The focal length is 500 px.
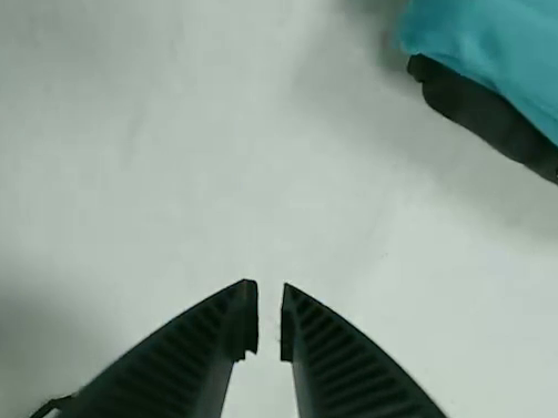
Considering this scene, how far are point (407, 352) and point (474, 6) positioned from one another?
0.17m

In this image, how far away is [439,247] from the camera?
26.2cm

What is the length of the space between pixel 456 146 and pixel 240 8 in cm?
12.7

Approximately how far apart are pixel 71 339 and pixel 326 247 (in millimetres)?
133

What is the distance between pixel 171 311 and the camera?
248 millimetres

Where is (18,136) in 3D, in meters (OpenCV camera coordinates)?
(-0.119, -0.033, 0.232)

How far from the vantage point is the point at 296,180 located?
0.25 m

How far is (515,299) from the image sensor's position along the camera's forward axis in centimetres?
27.0

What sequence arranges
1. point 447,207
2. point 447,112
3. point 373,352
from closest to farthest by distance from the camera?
point 373,352
point 447,112
point 447,207

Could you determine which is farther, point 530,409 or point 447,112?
point 530,409

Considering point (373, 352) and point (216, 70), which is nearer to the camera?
point (373, 352)

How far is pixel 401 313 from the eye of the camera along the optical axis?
26.3 cm

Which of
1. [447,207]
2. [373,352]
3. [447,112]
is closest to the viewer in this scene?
[373,352]

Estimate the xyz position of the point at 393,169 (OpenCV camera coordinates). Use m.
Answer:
(0.058, -0.020, 0.255)

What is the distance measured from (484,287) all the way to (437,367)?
5.0 cm

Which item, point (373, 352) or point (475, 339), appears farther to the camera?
point (475, 339)

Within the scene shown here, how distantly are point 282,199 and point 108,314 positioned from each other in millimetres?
102

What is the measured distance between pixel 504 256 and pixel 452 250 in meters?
0.03

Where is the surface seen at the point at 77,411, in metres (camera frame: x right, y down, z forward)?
(-0.034, 0.034, 0.083)

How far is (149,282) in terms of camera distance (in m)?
0.24

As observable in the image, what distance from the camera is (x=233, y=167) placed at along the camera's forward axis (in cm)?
24.5

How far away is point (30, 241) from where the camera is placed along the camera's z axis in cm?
23.6

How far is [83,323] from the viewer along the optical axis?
243 mm
